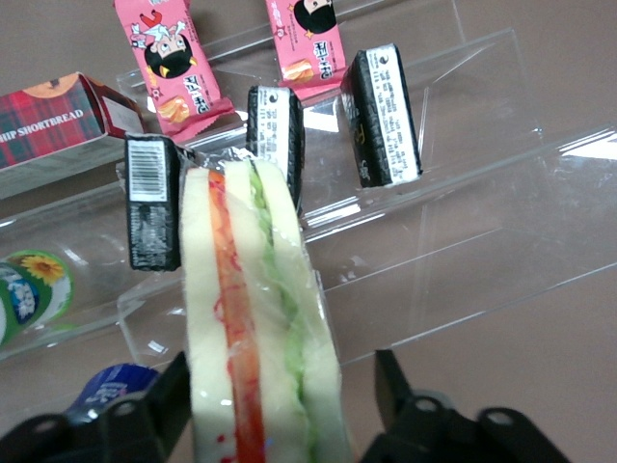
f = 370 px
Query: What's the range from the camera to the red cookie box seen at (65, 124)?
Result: 22.4 cm
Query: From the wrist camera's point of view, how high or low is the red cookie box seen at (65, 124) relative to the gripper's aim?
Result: 10.9 cm up
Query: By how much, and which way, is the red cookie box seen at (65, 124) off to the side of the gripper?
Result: 14.1 cm left
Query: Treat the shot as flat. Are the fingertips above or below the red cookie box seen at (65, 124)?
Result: below
